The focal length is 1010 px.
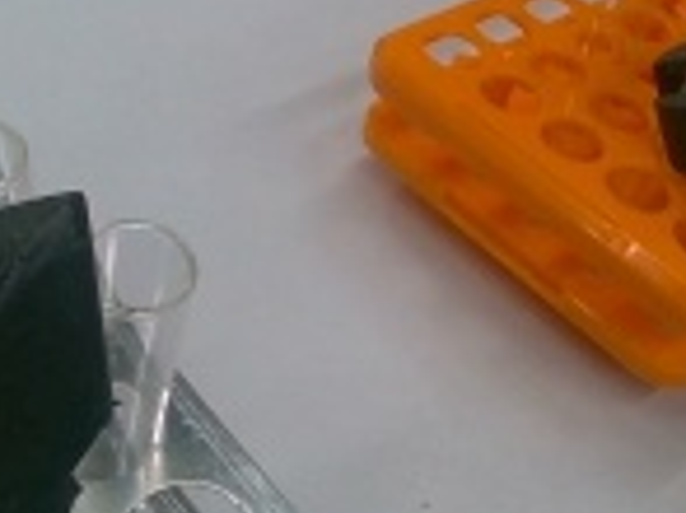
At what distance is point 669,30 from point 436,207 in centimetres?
9.5

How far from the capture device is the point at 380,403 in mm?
256

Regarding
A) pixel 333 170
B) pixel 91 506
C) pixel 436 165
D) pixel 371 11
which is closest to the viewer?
pixel 91 506

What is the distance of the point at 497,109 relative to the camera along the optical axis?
0.267 metres

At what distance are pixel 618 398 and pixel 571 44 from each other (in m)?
0.106

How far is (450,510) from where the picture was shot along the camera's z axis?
238mm

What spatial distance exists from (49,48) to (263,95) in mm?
68

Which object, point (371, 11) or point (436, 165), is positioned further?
point (371, 11)

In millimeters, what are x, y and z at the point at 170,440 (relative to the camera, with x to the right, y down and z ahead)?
(-25, 28, 159)

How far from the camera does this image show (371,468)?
0.798 ft

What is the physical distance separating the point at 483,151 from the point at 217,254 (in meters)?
0.078

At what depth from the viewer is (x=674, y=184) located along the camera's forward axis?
0.256m

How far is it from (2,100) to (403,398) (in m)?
0.151

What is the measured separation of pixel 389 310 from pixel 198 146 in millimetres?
80

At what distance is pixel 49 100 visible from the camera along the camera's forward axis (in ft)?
1.034

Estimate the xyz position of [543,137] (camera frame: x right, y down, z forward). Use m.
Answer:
(0.054, -0.032, 0.267)

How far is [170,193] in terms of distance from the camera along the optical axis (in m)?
0.295

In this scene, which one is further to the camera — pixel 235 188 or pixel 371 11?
pixel 371 11

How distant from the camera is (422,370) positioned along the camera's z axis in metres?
0.266

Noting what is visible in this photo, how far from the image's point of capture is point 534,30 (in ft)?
0.970

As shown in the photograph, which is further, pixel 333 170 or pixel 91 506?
pixel 333 170

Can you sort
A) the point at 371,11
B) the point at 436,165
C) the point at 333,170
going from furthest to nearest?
1. the point at 371,11
2. the point at 333,170
3. the point at 436,165

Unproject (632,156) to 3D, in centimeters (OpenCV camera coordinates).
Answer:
(7.7, -2.7, 26.2)
